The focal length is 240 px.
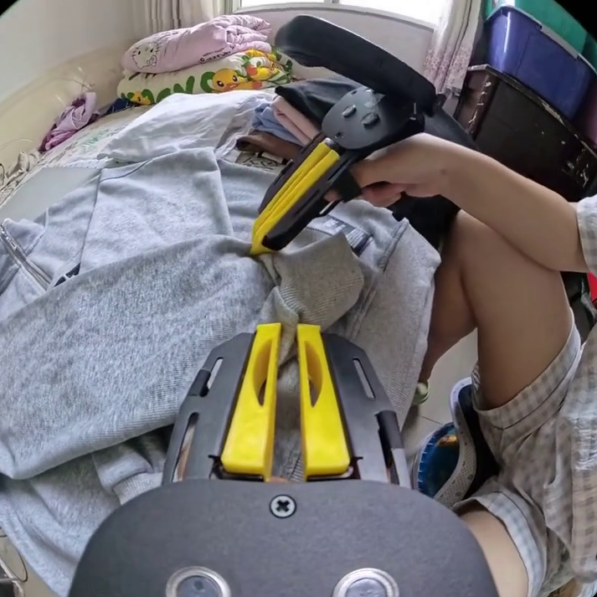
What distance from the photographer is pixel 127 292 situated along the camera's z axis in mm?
219

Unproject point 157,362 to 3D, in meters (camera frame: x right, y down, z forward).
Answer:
(-0.115, 0.051, 0.166)

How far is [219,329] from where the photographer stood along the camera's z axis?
192mm

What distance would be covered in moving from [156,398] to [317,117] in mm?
474

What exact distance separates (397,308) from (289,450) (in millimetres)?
179

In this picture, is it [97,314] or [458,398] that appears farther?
[458,398]

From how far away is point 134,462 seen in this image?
0.380 ft

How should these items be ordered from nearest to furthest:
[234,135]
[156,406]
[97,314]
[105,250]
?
[156,406] < [97,314] < [105,250] < [234,135]

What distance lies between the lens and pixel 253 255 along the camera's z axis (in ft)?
0.771

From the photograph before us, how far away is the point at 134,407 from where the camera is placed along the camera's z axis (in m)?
0.130

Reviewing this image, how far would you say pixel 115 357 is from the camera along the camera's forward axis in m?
0.178

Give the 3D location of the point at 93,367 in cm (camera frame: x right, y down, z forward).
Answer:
(-20.2, 6.3, 17.0)

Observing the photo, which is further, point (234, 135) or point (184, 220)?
point (234, 135)

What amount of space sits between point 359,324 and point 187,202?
1.018 feet

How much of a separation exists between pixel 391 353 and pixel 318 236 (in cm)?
15.2

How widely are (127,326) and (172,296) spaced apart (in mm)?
58

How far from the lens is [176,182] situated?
0.359 meters

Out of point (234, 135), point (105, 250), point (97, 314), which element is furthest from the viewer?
point (234, 135)

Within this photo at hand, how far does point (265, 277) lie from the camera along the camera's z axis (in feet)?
0.742

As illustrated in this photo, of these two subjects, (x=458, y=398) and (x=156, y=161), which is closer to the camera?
(x=156, y=161)

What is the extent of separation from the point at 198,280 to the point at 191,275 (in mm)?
11

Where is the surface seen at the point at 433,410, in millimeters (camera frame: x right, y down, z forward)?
(510, 406, 732)

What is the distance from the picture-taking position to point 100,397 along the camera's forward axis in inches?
5.78
